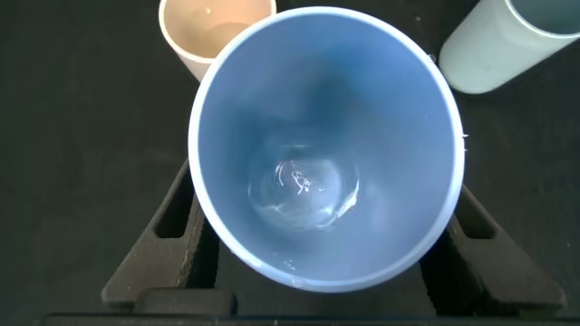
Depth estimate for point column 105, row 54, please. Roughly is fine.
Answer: 309 mm
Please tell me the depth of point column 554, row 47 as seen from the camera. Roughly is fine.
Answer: 198 mm
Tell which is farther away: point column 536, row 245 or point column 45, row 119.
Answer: Point column 45, row 119
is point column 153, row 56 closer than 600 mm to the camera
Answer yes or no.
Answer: Yes
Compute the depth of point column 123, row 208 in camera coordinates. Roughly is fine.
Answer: 270 mm
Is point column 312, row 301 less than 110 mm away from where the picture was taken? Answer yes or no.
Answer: No
